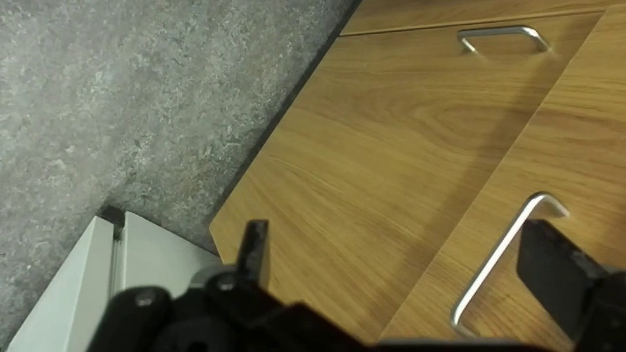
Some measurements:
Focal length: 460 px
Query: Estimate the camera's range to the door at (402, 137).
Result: 53.6 cm
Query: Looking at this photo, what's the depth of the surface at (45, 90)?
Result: 86.4 cm
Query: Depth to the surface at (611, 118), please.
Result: 32.5 cm
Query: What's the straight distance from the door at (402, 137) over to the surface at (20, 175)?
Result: 75.0 cm
